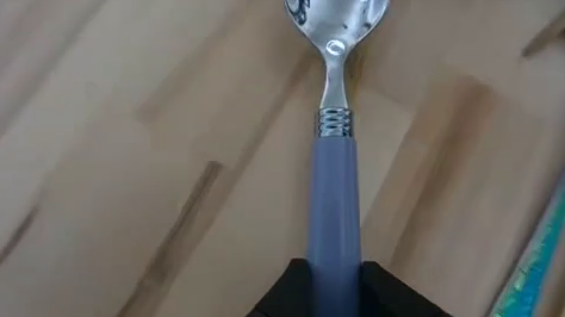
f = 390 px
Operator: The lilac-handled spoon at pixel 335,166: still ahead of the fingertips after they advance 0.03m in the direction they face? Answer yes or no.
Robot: no
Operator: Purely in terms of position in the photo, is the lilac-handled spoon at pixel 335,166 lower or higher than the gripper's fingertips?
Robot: higher
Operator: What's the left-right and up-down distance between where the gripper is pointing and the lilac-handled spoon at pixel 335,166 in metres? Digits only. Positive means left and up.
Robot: (0.001, 0.030)
